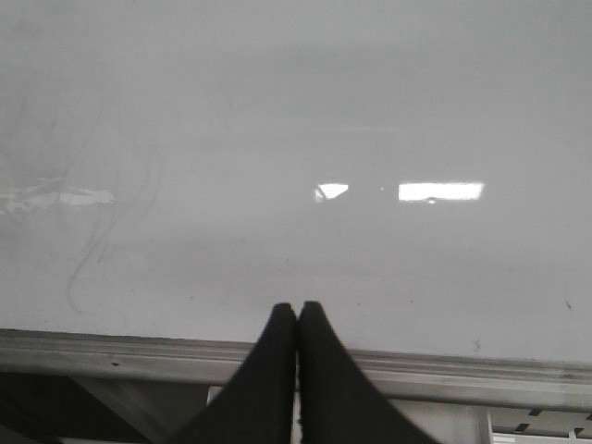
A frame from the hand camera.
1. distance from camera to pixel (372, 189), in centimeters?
~19.4 cm
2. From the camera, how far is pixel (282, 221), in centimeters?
~20.1 cm
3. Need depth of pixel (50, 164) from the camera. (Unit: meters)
~0.215 m
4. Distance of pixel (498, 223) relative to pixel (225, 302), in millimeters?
~124 mm
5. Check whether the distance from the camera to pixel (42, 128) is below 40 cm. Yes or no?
yes
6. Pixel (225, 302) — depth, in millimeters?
~210 mm
